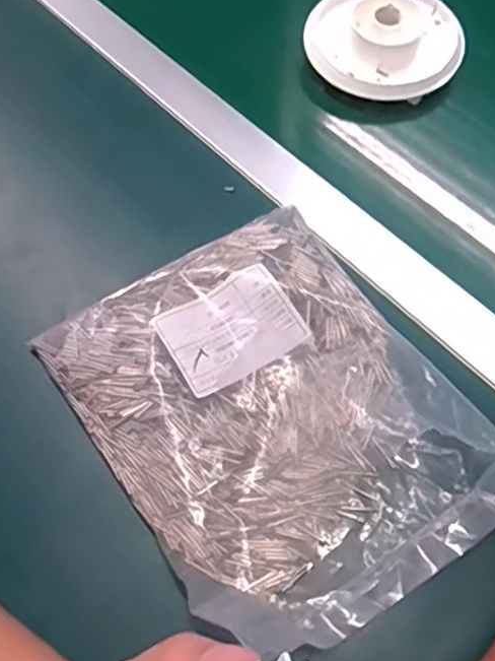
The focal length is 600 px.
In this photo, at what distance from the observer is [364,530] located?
33.0 cm

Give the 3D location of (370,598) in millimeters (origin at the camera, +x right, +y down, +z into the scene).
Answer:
(64, 139, 310)

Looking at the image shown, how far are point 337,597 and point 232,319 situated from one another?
16.7cm

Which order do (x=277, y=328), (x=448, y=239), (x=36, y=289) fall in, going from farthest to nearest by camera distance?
(x=36, y=289) > (x=448, y=239) > (x=277, y=328)

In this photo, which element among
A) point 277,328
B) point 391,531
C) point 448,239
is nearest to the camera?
point 391,531

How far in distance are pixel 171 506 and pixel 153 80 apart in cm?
112.8

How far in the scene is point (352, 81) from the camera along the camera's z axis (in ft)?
1.665

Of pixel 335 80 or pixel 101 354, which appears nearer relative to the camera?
pixel 101 354

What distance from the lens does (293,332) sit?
36.0 cm

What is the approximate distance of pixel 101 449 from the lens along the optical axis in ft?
1.145

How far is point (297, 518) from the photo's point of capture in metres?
0.333

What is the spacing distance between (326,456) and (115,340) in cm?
14.5

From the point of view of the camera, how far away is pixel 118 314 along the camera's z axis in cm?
37.8

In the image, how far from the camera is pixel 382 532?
329 mm

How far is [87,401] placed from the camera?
357mm

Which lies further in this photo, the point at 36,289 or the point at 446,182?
the point at 36,289

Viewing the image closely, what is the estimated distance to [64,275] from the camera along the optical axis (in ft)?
2.117

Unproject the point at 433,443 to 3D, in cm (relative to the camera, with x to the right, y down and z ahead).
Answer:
(10.6, 6.5, 34.8)

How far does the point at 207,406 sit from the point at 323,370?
0.243 feet

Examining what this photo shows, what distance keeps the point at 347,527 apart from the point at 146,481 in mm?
115

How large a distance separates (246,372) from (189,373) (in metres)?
0.034

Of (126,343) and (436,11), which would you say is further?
(436,11)

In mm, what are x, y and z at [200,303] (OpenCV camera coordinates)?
(-30, -17, 376)
